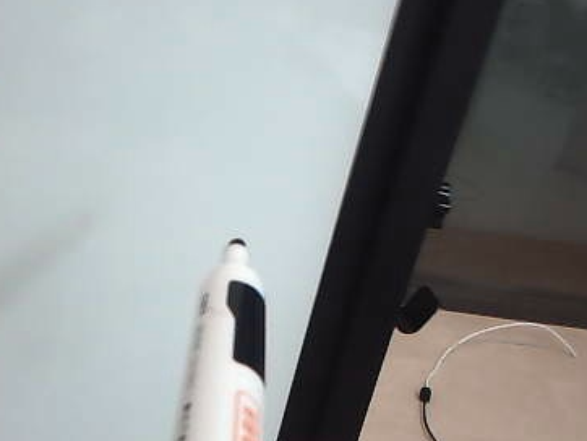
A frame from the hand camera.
Looking at this photo, is the whiteboard near (38, 143) or the spot at (437, 245) farther from where the picture was taken?
(1) the spot at (437, 245) (2) the whiteboard near (38, 143)
Answer:
(1) the spot at (437, 245)
If you measured straight from the black frame post near (394, 222) to the whiteboard near (38, 143) with a ruler, what would you get?
(1) 4.1 inches (2) 5.8 inches (3) 2.8 inches
Answer:
(2) 5.8 inches
How far back from the lens is the spot at (484, 219)?
(1) 353.1 inches (2) 86.8 inches (3) 175.0 inches
Answer:
(2) 86.8 inches
